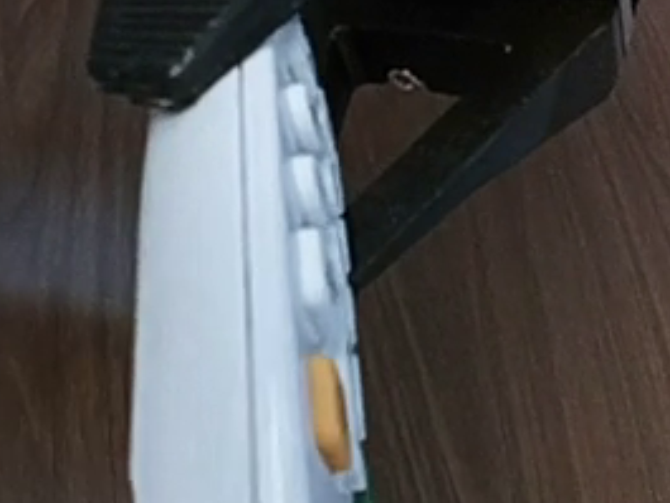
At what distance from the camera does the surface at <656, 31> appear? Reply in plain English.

I'd estimate 57.9 cm.

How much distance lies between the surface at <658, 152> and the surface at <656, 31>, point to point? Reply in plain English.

Roughly 11.7 cm in a straight line.

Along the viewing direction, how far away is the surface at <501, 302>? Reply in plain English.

Depth: 41.6 cm.

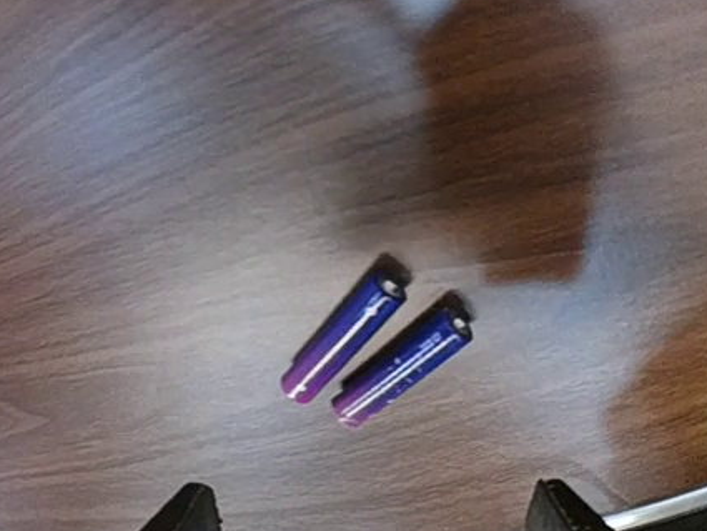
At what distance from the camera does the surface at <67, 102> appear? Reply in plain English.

I'd estimate 13.4 cm.

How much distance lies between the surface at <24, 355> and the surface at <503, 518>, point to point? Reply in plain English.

Roughly 17.4 cm in a straight line.

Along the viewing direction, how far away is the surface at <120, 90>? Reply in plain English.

Depth: 13.0 cm.

